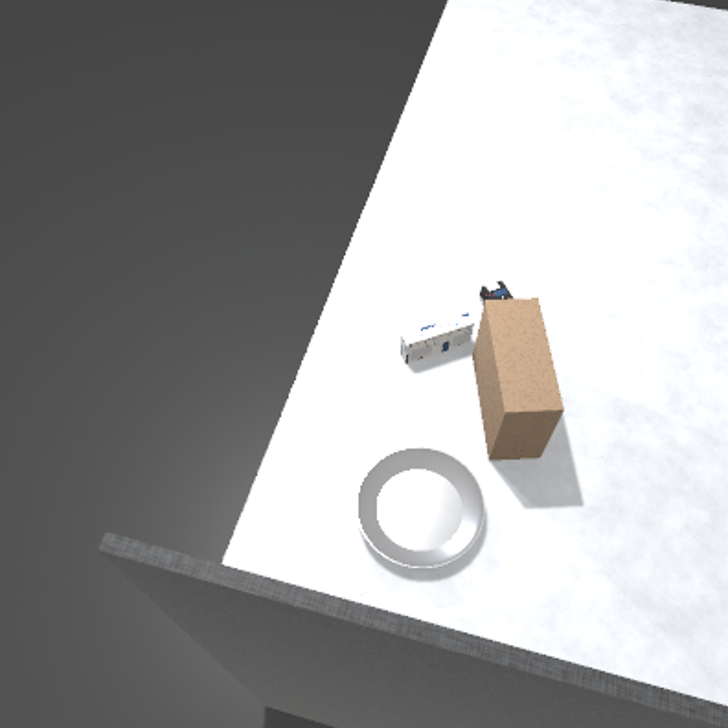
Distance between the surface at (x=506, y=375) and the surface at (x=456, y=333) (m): 0.220
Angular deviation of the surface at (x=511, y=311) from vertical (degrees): 90
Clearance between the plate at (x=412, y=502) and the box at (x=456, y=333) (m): 0.188
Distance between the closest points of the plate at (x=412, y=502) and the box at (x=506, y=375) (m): 0.048
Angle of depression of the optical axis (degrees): 56
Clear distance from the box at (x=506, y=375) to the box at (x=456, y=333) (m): 0.030
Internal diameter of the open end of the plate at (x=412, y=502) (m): 0.210
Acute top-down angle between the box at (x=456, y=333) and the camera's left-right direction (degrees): 21
